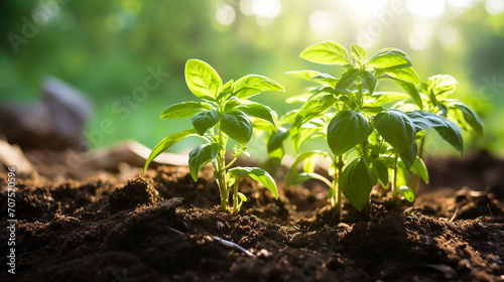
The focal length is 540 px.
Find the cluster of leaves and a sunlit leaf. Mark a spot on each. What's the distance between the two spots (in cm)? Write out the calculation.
Cluster of leaves: at (368, 122), depth: about 40.3 cm
Sunlit leaf: at (184, 110), depth: about 42.1 cm
Difference in the image plane: about 14.0 cm
Depth difference = 42.1 - 40.3 = 1.8 cm
Total distance = sqrt(difference in the image plane^2 + depth difference^2) = sqrt(14.0^2 + 1.8^2) = 14.1 cm
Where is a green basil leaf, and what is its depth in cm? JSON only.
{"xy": [439, 127], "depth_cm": 41.5}
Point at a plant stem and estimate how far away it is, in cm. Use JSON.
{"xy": [222, 174], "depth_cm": 44.1}
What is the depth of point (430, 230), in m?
0.417
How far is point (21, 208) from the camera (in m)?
0.484
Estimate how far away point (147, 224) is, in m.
0.391
